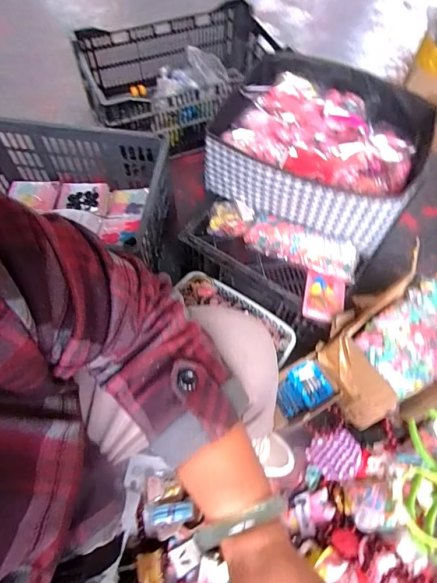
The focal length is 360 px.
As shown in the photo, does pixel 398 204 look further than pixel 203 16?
No

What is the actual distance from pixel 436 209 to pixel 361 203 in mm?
644

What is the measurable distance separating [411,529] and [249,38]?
5.081 ft

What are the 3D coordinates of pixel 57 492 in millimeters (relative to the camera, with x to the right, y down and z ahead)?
(-119, 149, 262)

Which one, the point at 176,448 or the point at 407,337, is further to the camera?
the point at 407,337

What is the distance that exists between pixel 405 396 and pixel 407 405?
0.65 inches

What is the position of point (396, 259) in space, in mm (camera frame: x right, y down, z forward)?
(520, -92, 1080)

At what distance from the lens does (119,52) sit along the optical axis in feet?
4.247

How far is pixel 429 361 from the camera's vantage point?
629 millimetres

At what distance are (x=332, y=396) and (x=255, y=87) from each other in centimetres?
68.3

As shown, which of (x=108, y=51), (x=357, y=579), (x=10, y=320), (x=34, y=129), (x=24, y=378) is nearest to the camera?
(x=10, y=320)

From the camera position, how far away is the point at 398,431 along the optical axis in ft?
2.558

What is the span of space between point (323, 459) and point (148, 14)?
2.501 metres

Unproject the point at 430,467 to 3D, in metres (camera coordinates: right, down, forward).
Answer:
(0.412, 0.344, 0.706)

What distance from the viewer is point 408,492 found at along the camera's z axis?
0.704 metres

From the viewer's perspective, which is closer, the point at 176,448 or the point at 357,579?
the point at 176,448

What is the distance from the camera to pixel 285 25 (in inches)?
67.72

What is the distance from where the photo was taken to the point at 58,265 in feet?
0.769

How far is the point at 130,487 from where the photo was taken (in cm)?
72.1

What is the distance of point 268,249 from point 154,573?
2.130 feet

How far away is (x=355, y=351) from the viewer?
0.632 m

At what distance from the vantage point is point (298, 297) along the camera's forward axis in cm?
74.9

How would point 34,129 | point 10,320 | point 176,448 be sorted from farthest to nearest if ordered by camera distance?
point 34,129 → point 176,448 → point 10,320
